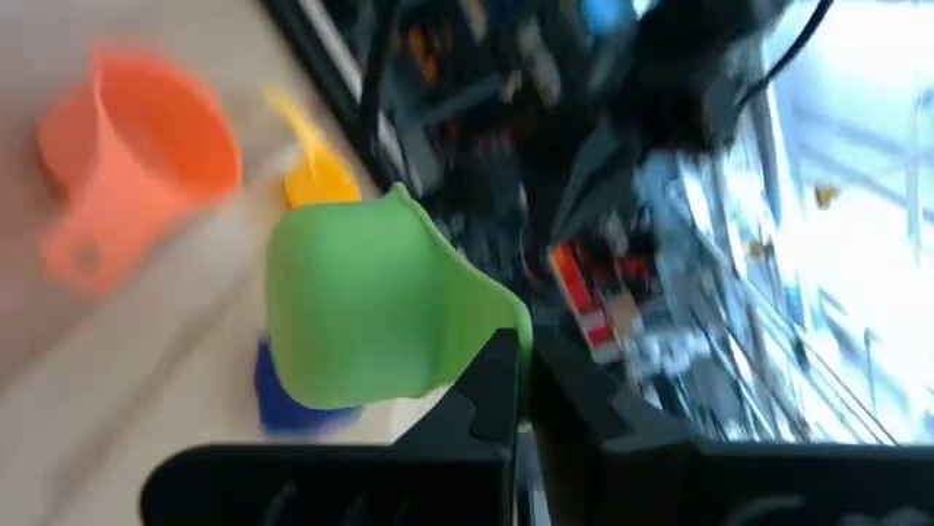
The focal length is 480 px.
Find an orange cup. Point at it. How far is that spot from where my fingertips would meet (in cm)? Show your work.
Where the fingertips would meet: at (515, 347), depth: about 10.9 cm
Orange cup: at (164, 122), depth: about 27.5 cm
Forward = object depth - fingertip depth = 27.5 - 10.9 = 16.6 cm
Right of the fingertips: about -18.9 cm
Down from the fingertips: about -10.3 cm
Distance = sqrt(forward^2 + right^2 + down^2) = sqrt(16.6^2 + (-18.9)^2 + (-10.3)^2) = 27.2 cm
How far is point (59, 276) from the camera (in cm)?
21.5
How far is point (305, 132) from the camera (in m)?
0.409
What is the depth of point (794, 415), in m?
3.922
